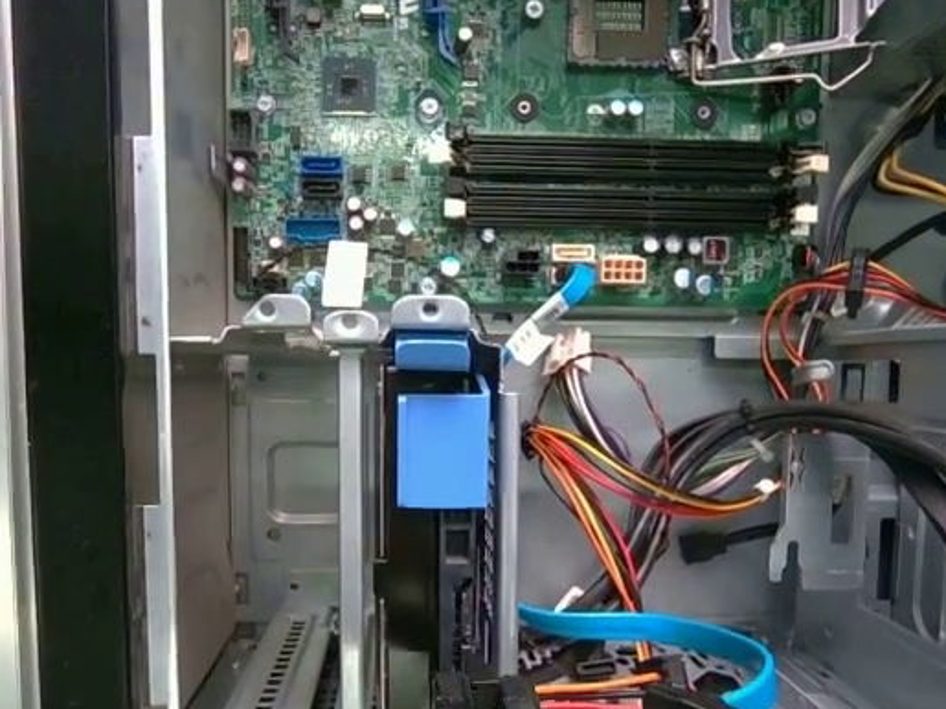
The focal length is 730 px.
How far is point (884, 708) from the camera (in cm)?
26.4
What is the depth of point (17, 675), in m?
0.326
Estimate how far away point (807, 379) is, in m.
0.285
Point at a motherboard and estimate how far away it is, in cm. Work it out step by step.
Pixel: (504, 133)
Endpoints: (230, 145), (814, 145)
Size in pixels = 814 - 230 = 584 px
True size ≈ 23.5 cm
Distance = focal length · true size / size in pixels = 730 · 23.5 / 584 = 29.4 cm
